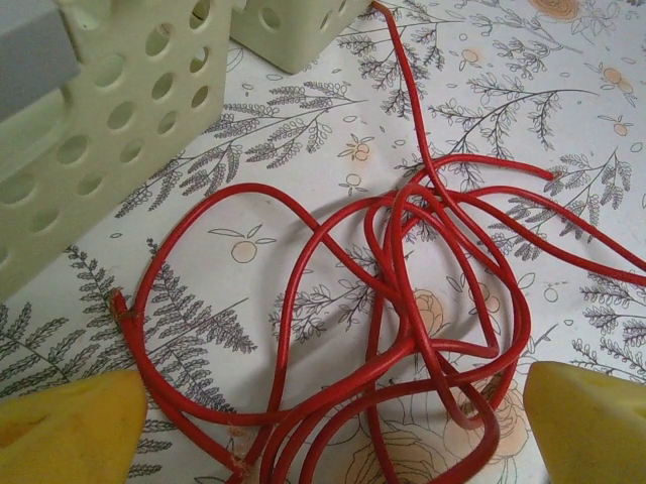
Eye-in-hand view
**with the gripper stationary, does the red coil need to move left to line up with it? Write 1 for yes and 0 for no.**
0

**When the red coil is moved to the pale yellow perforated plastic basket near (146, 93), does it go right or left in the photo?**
left

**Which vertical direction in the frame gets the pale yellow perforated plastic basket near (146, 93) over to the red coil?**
down

